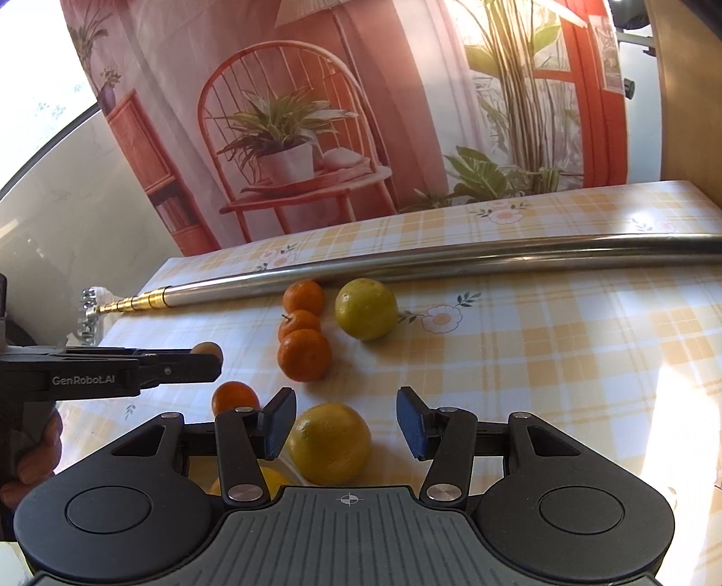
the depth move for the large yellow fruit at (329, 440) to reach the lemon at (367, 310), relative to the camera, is farther
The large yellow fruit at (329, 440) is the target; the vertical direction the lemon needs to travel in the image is down.
